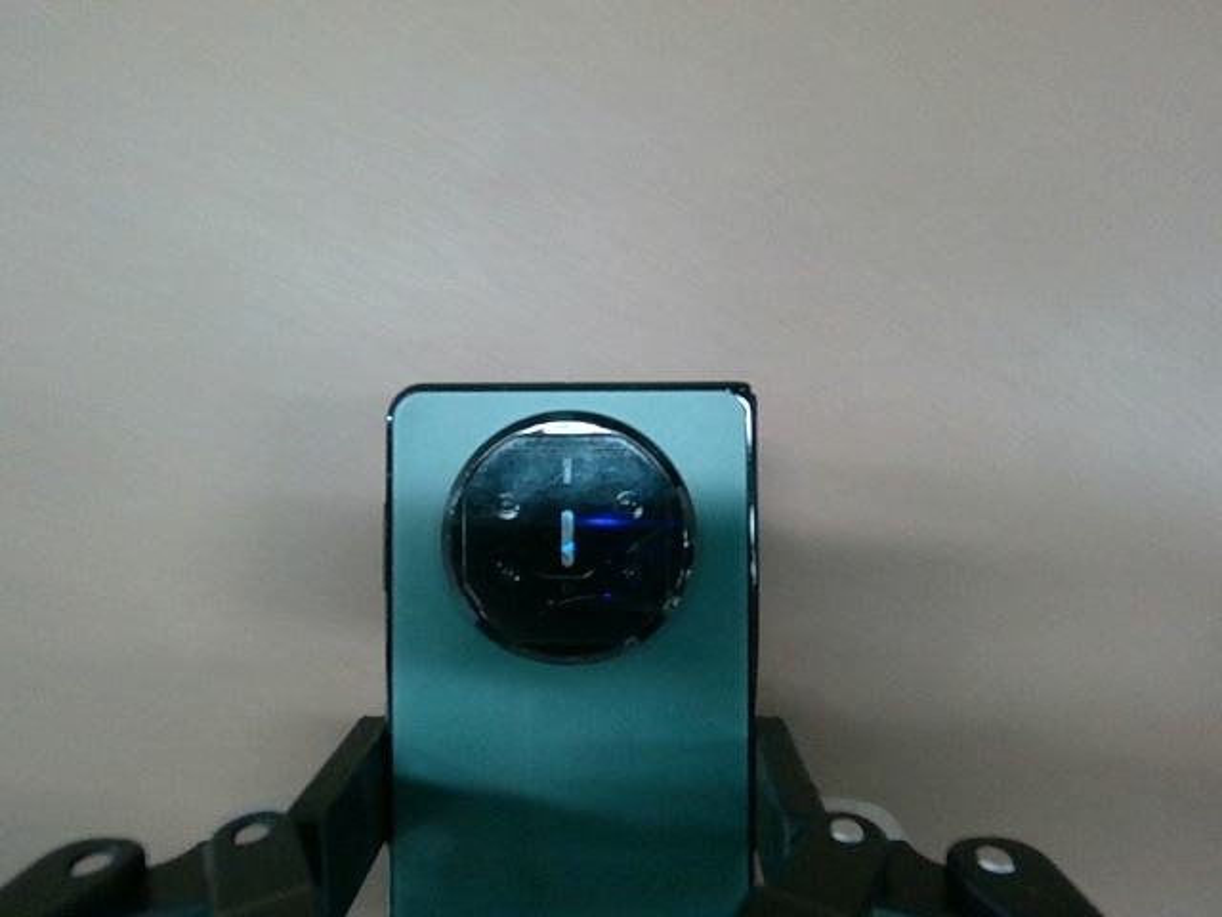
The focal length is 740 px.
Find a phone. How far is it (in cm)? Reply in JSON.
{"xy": [569, 524], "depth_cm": 12.6}
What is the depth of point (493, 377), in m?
0.195
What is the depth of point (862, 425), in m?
0.203
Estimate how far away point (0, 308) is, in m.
0.185
